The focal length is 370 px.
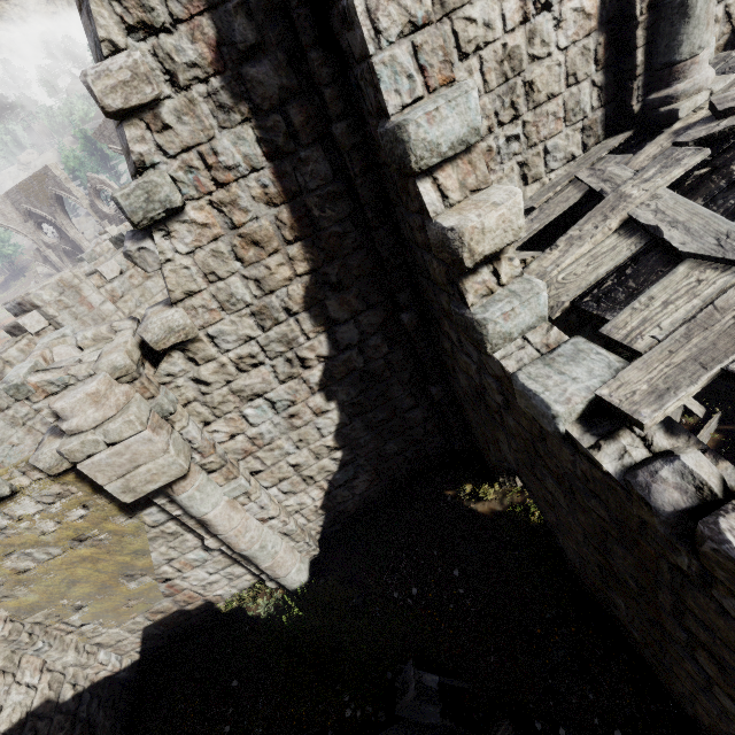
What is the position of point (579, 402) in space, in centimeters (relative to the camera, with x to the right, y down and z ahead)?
(186, 31, 323)

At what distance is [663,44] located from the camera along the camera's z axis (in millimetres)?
4914

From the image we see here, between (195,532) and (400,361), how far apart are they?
16.5 ft

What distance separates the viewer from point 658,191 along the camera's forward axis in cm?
428

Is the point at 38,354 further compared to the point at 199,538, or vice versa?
the point at 199,538

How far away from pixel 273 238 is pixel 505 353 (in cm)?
331

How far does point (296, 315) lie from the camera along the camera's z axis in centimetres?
553

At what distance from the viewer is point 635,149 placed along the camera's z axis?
521 cm

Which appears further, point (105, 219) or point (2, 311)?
point (2, 311)

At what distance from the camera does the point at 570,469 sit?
3.68 m

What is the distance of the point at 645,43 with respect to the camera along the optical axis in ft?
16.3

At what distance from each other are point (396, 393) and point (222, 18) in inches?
217

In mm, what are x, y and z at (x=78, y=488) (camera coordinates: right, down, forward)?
(-4534, 1902, 5770)

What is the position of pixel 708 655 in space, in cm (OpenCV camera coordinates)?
(288, 244, 311)

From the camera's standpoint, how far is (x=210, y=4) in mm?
3695

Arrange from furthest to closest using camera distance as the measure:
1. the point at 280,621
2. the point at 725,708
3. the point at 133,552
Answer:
the point at 280,621 > the point at 133,552 > the point at 725,708

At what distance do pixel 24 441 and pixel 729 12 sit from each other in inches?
585

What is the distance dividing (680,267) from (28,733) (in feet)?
38.1

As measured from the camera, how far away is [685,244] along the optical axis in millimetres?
3561

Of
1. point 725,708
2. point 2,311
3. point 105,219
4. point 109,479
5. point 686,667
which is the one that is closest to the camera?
point 725,708

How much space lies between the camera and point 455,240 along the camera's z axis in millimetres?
3514

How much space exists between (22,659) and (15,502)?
3592mm

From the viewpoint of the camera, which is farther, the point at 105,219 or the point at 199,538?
the point at 105,219
